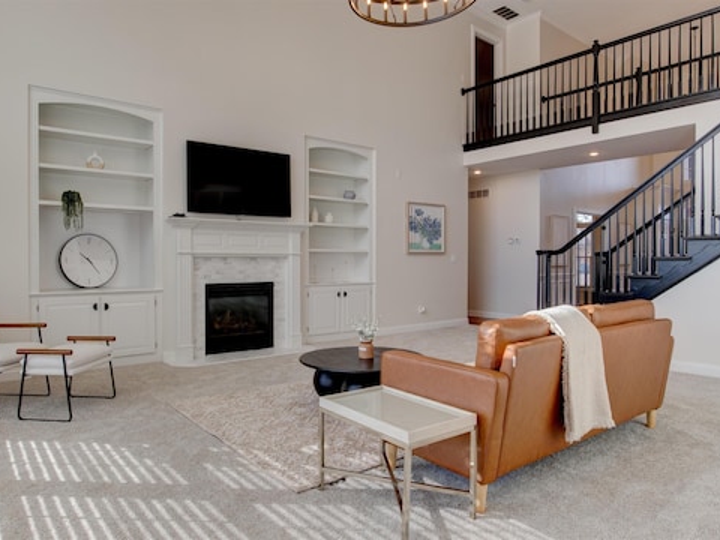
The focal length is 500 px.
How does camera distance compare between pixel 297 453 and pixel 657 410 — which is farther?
pixel 657 410

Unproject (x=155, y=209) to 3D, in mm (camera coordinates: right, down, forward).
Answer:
(-2298, -681, 5406)

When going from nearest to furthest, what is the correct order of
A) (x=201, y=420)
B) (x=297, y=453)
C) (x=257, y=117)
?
(x=297, y=453) → (x=201, y=420) → (x=257, y=117)

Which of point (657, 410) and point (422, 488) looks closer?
point (422, 488)

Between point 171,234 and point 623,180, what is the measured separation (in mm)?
10276

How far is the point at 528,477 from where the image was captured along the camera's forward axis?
2720 mm

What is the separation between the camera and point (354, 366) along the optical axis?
3.77m

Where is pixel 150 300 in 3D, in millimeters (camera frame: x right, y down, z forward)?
(-2314, 340, 5322)

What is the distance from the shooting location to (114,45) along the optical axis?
5053mm

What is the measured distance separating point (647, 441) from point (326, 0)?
6427 millimetres

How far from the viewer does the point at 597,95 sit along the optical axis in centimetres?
713

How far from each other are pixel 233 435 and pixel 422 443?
1.66m

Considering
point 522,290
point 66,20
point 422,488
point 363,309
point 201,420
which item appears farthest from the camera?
point 522,290

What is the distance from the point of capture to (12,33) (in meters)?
4.46

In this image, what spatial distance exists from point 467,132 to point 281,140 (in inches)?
153

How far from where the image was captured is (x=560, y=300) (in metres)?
9.19

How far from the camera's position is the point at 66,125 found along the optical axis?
5.08m

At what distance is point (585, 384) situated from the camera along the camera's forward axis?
108 inches

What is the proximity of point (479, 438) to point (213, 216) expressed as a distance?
14.7ft

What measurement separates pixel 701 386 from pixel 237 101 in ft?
18.8

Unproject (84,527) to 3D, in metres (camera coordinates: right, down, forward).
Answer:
(-1.20, 1.12, 2.07)

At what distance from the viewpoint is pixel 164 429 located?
3316 mm

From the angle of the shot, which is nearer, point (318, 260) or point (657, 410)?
point (657, 410)
